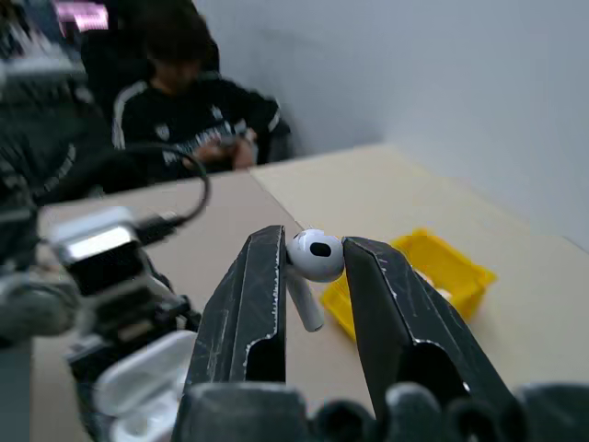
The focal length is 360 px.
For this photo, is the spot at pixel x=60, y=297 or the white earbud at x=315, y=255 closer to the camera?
white earbud at x=315, y=255
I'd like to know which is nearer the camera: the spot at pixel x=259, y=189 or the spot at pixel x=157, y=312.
spot at pixel x=157, y=312
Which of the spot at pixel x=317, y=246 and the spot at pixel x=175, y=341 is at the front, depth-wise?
spot at pixel x=317, y=246
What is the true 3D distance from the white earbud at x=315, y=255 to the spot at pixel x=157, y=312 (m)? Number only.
0.175
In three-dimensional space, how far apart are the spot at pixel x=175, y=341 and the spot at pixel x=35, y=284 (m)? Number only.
0.149
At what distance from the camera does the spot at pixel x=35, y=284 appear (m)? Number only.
0.270
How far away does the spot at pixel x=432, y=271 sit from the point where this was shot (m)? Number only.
0.471
